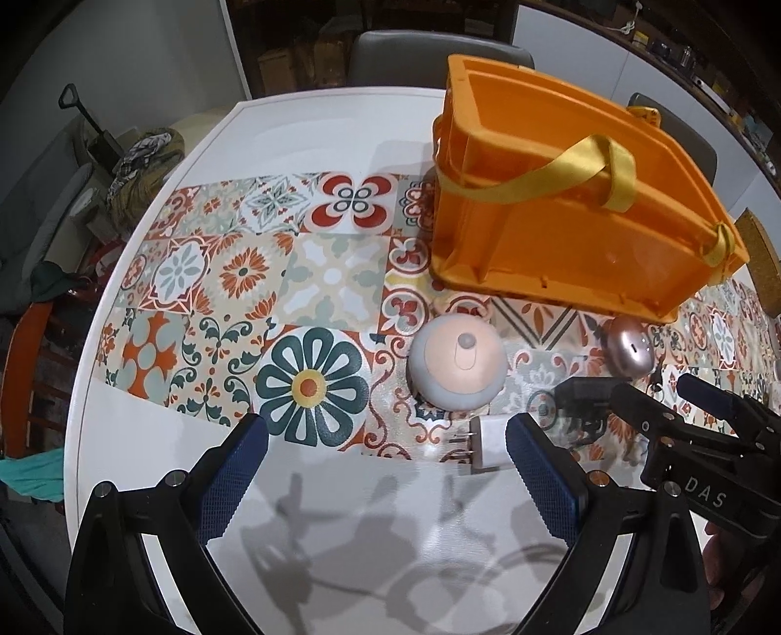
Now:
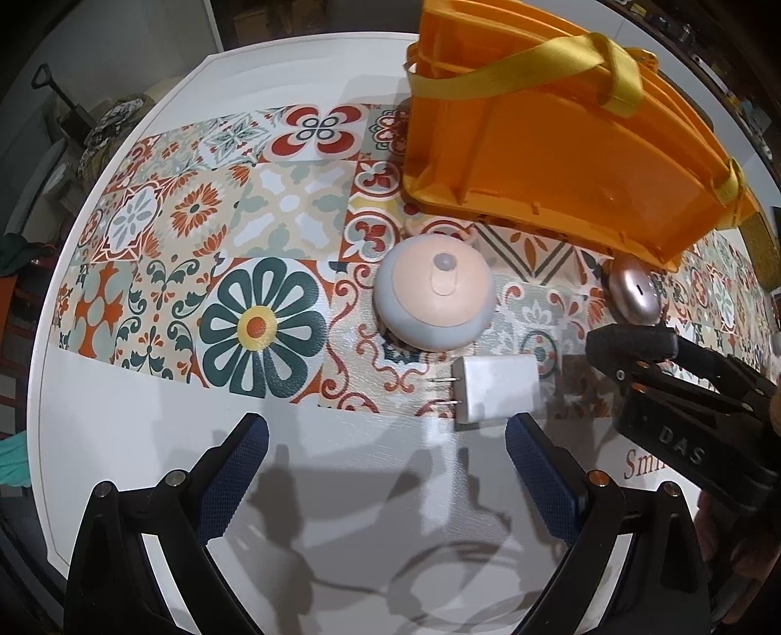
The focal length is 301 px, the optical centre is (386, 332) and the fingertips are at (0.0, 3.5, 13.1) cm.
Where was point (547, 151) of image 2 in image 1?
[554, 239]
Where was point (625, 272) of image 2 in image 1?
[621, 333]
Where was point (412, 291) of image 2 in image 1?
[440, 365]
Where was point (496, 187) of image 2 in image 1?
[511, 266]
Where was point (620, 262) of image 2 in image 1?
[618, 323]
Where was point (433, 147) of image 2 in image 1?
[458, 234]
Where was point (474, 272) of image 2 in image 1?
[490, 348]
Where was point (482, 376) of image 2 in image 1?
[494, 431]
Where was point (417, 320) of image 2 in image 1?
[444, 388]
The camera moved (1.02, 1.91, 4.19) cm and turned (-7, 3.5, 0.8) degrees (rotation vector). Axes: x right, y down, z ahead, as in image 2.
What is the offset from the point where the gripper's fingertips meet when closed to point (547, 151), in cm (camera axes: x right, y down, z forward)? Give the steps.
Same point in image 1: (554, 239)
Lens distortion: too large to triangulate
Estimated depth ≈ 13.9 cm
Right of the camera ≈ 9.8 cm
Down from the camera ≈ -11.0 cm
From the fingertips = (right, down, depth) - fingertips = (9.8, -11.0, 13.9) - (0.0, 3.5, 13.1) = (9.8, -14.5, 0.8) cm
Between the fingers? no
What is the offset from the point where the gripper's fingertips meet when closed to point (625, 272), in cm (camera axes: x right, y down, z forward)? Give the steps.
Same point in image 1: (621, 333)
Lens distortion: large, but it mostly cancels out here
With the camera's turn undone = (621, 333) rotated by (7, -3.5, -0.8) degrees = (594, 294)
Shift in x = 594 - 625 = -31 px
Pixels from centre = 594 - 386 = 208 px
Depth = (focal length · move right - pixels from centre · move ahead) / shift = (301 · 1.02 - 208 · 4.19) / (-31) = (307.02 - 871.52) / (-31) = -564.5 / (-31) = 18.2 cm
Right of the camera ≈ 19.2 cm
Down from the camera ≈ -4.8 cm
From the fingertips = (right, down, depth) - fingertips = (19.2, -4.8, 18.2) - (0.0, 3.5, 13.1) = (19.2, -8.3, 5.1) cm
Between the fingers? no
